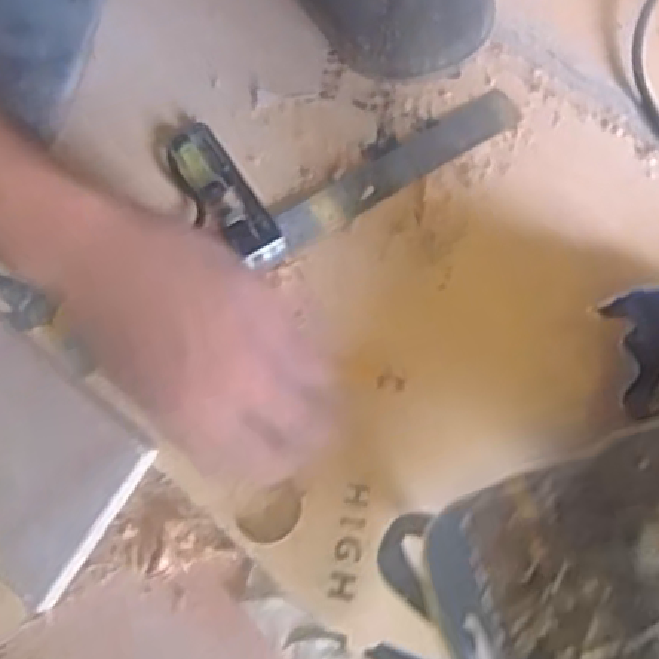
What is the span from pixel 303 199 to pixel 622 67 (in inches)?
8.79

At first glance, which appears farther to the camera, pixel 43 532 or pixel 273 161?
pixel 273 161

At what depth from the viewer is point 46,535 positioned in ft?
1.52

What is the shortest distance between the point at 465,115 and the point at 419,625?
0.946 ft

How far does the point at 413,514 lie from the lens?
0.46 metres

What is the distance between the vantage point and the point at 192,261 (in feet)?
1.29

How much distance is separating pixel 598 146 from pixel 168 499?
1.059 feet

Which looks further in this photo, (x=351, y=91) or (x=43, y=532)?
(x=351, y=91)

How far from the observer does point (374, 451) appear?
47.1 centimetres

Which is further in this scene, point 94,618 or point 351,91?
point 351,91

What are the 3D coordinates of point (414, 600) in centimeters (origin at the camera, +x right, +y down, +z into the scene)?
(4.1, 12.6, 44.9)

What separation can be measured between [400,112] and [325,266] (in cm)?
11.5

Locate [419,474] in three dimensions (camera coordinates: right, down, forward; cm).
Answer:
(4.6, 7.1, 46.6)

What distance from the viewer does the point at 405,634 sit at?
44.4 cm

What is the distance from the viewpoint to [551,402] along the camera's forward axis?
0.47m

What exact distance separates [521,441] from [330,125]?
0.22 m

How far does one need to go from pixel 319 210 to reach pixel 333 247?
25 millimetres

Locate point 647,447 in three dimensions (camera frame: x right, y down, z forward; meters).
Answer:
(0.133, 0.047, 0.382)

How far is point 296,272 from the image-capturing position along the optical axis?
1.645ft

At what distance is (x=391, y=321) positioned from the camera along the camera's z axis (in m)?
0.49

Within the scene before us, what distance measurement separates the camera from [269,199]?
0.52 metres
